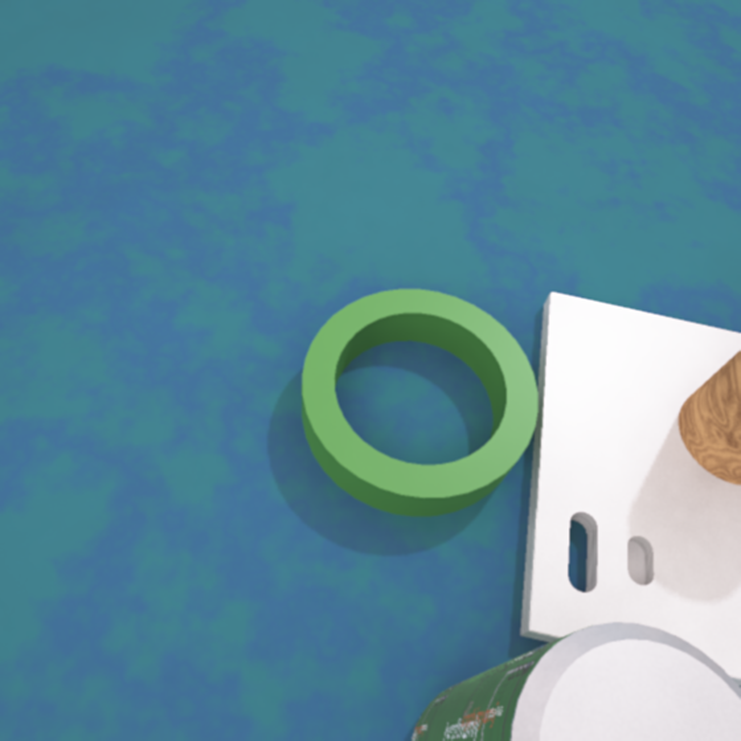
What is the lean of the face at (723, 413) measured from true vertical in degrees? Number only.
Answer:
0
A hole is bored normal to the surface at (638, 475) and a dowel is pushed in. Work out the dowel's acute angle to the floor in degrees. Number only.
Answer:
90
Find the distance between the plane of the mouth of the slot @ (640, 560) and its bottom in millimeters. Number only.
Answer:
8
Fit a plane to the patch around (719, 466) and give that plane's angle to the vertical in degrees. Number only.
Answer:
0
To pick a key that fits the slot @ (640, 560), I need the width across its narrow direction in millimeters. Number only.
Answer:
11
